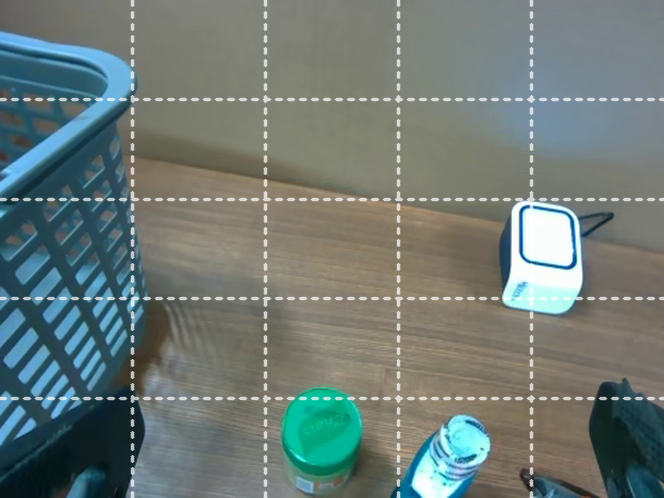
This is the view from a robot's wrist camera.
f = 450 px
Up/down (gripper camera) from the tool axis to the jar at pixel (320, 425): down
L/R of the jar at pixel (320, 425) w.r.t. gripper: left
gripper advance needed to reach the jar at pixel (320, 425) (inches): 8
